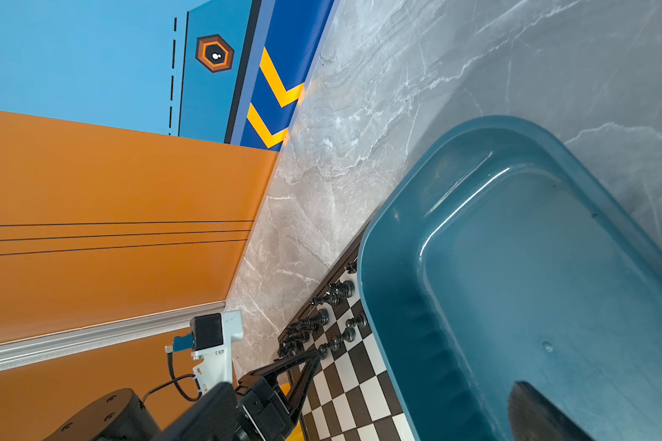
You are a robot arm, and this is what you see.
What left-right shift would put the TCP in line with the blue tray @ (514, 281)? -> right by 102 millimeters
How much more must the gripper move forward for its fingers to be level with the blue tray @ (514, 281)? -> 98 millimeters
